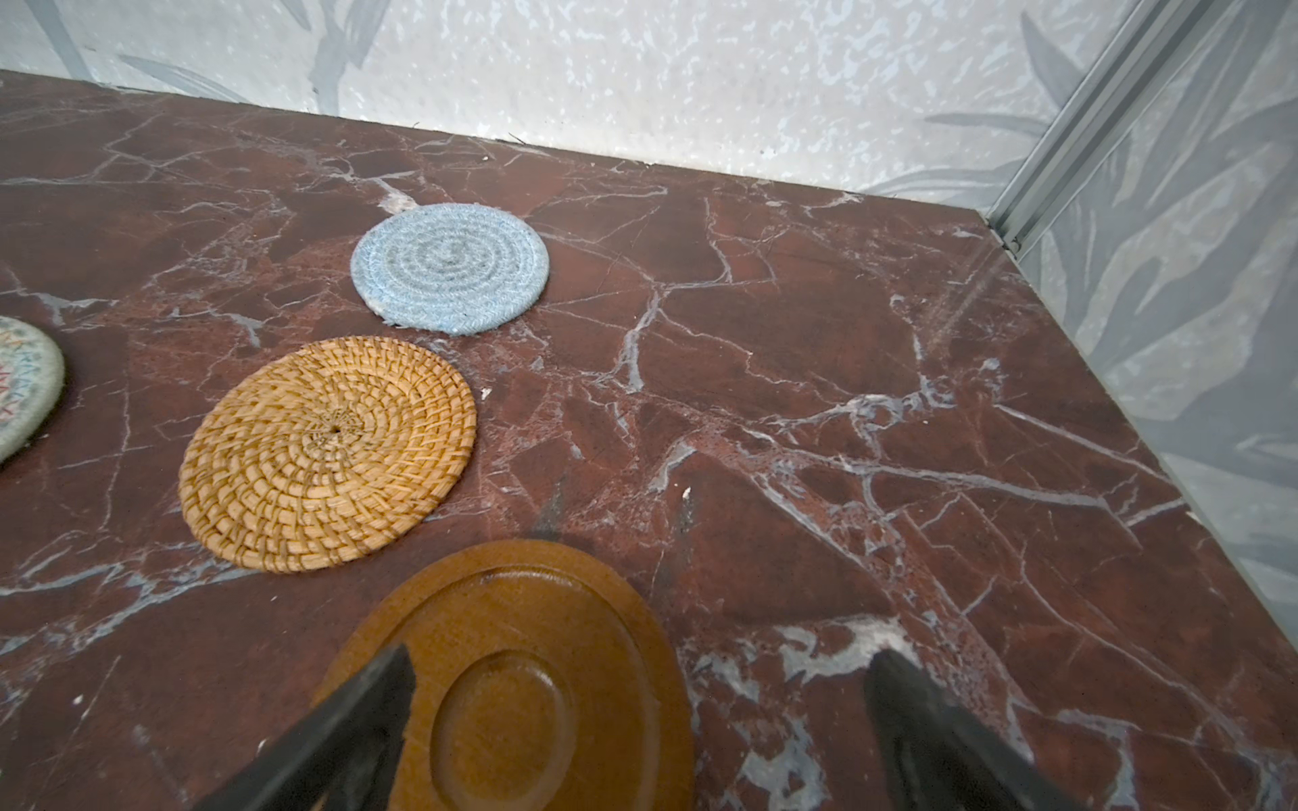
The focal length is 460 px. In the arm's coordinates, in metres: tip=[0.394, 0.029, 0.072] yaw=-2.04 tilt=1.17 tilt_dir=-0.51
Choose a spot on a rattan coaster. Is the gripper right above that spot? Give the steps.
Rattan coaster: pixel (330, 449)
Where the gripper would land: (609, 719)
Error right in the picture ≈ -0.114 m
Error up in the picture ≈ 0.086 m
Picture right, in the arm's axes = (cos(yaw), sin(yaw)) = (cos(-2.04), sin(-2.04)) = (-0.452, -0.892)
Picture up, in the arm's axes = (-sin(yaw), cos(yaw)) = (0.892, -0.452)
Move = error right × picture right + error up × picture up = -0.114 × (-0.452, -0.892) + 0.086 × (0.892, -0.452) = (0.128, 0.063) m
New position = tip + move = (0.394, 0.029) + (0.128, 0.063) = (0.522, 0.092) m
Distance to move = √(0.128² + 0.063²) = 0.143 m
Lined up (within 0.02 m)? 0.143 ≥ 0.02, so no
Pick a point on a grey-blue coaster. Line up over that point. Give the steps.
Grey-blue coaster: pixel (453, 263)
Where the gripper would land: (609, 719)
Error right in the picture ≈ -0.093 m
Error up in the picture ≈ 0.204 m
Picture right, in the arm's axes = (cos(yaw), sin(yaw)) = (cos(-2.04), sin(-2.04)) = (-0.452, -0.892)
Picture up, in the arm's axes = (-sin(yaw), cos(yaw)) = (0.892, -0.452)
Move = error right × picture right + error up × picture up = -0.093 × (-0.452, -0.892) + 0.204 × (0.892, -0.452) = (0.224, -0.009) m
New position = tip + move = (0.394, 0.029) + (0.224, -0.009) = (0.618, 0.020) m
Distance to move = √(0.224² + (-0.009)²) = 0.224 m
Lined up to begin with (within 0.02 m)? 0.224 ≥ 0.02, so no
